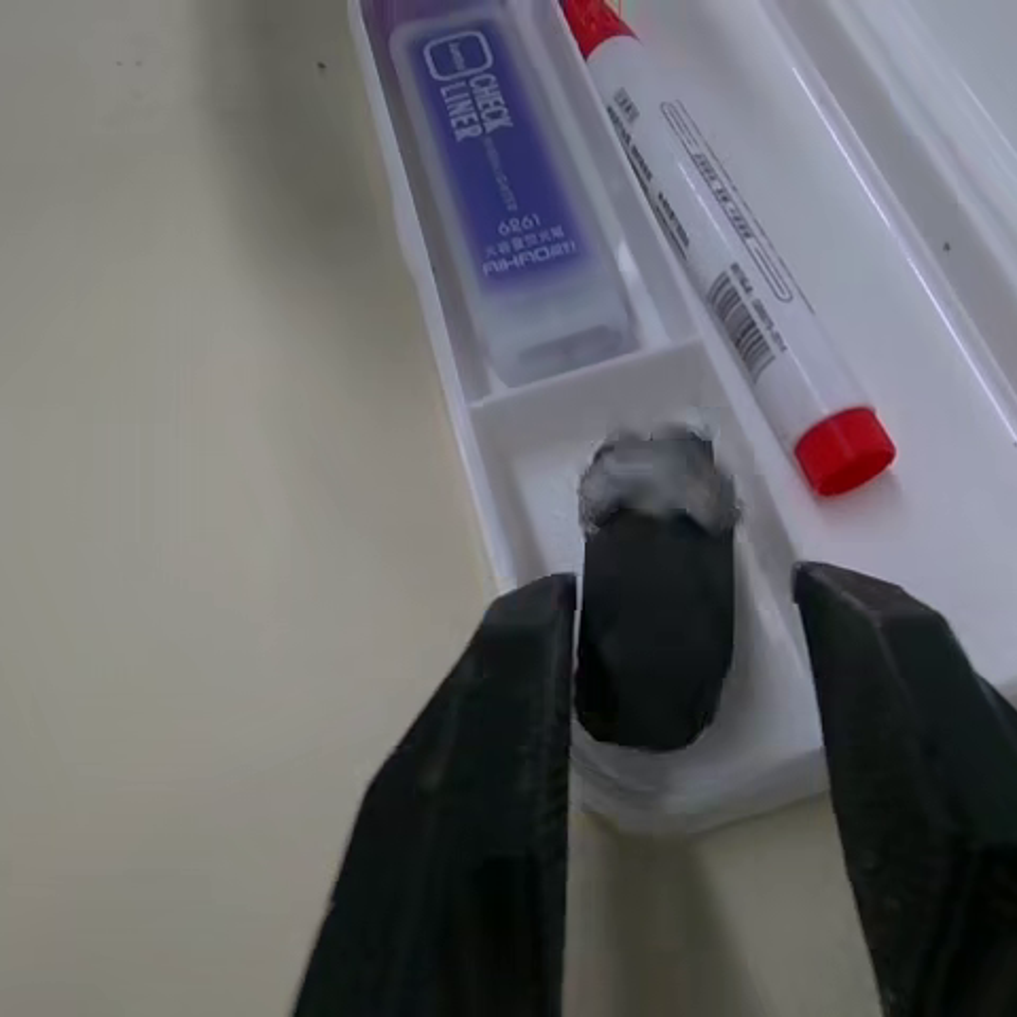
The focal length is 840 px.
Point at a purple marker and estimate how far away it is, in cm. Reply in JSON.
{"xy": [496, 179], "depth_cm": 14.4}
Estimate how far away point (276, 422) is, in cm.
14.6
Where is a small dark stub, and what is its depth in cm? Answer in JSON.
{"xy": [659, 575], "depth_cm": 9.9}
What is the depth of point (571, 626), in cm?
9.1
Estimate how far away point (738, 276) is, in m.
0.139
